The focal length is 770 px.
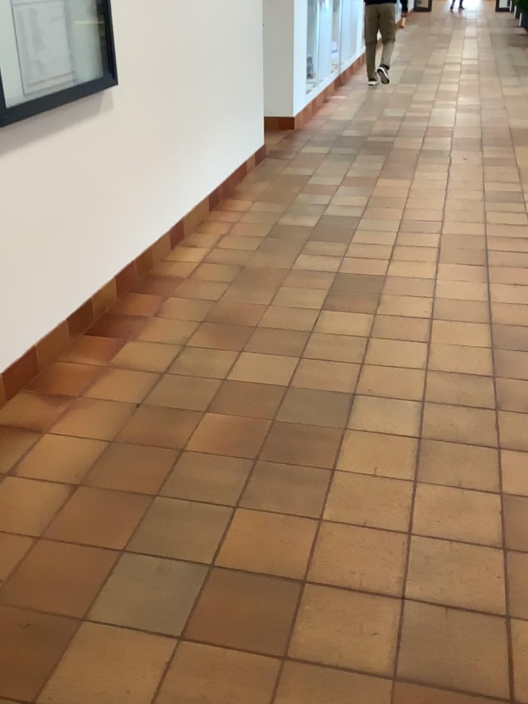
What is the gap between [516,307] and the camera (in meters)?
3.56

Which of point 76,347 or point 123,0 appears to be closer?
point 76,347

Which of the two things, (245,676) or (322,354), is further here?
(322,354)

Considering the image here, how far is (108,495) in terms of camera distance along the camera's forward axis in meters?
2.35

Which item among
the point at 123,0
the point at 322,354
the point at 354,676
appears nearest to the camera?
the point at 354,676

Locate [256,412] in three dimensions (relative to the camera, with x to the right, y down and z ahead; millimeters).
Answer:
(-26, 216, 2769)

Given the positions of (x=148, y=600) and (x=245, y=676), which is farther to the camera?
(x=148, y=600)

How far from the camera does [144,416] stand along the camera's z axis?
9.04ft

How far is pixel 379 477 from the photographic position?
241 cm

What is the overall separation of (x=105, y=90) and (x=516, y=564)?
257cm

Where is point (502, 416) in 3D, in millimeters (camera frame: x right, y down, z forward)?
(842, 224, 2729)

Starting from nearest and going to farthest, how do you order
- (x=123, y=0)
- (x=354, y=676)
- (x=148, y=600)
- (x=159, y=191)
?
(x=354, y=676) → (x=148, y=600) → (x=123, y=0) → (x=159, y=191)

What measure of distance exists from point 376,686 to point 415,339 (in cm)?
178

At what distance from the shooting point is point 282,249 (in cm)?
429

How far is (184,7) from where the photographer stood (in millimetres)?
4275

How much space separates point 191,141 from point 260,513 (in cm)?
297

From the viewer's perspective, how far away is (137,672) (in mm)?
1757

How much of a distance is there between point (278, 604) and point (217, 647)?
199 mm

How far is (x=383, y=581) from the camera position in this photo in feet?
6.58

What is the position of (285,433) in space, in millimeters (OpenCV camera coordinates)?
(74, 279, 2640)

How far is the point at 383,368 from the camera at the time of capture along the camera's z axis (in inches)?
120

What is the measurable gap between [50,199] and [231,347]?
0.95 meters

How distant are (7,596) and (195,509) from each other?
57cm
